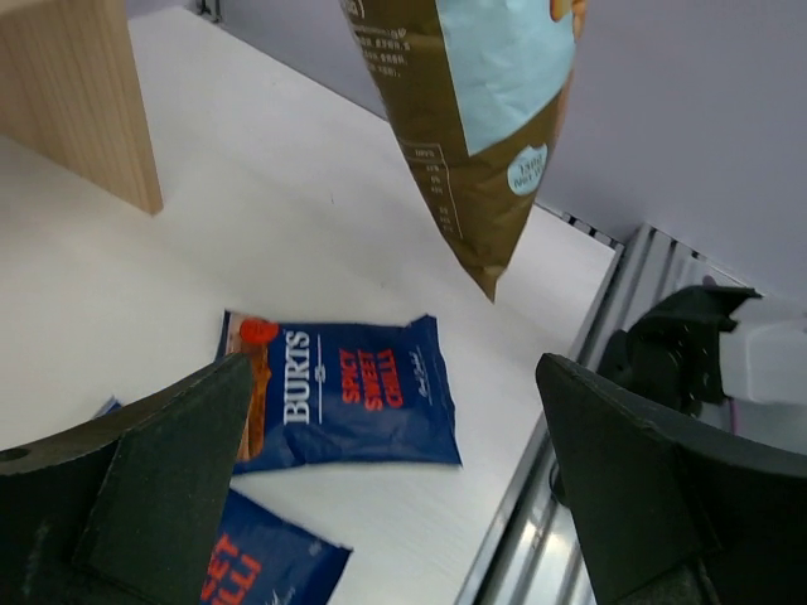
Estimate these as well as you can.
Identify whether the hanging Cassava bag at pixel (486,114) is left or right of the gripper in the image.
right
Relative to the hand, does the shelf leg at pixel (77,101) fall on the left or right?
left
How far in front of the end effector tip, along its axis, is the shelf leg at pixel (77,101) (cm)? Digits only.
30.1
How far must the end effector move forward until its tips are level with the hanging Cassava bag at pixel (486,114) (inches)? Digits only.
4.6
